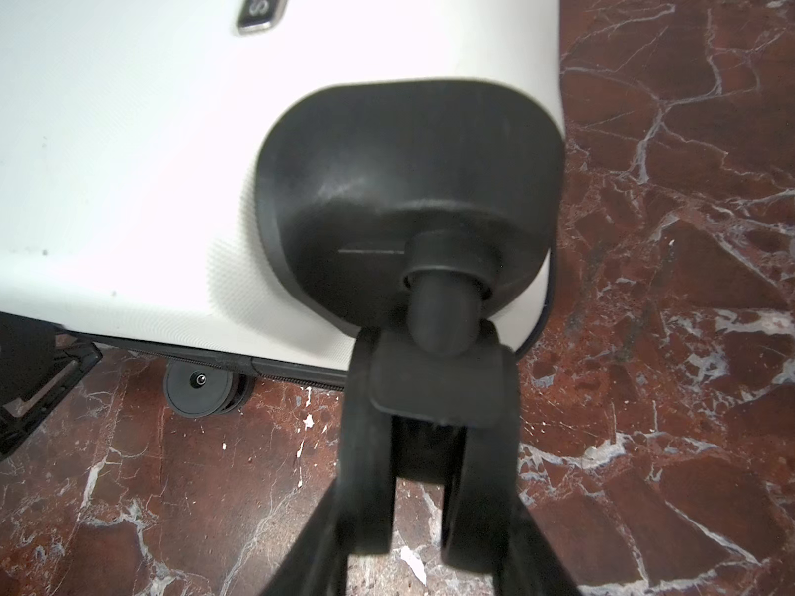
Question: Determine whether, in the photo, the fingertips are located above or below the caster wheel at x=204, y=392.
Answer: below

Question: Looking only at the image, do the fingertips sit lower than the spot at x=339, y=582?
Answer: no

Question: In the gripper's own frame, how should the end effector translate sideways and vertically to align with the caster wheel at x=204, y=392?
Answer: 0.171 metres left, 0.100 metres down

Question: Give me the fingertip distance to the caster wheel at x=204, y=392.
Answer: about 0.252 metres

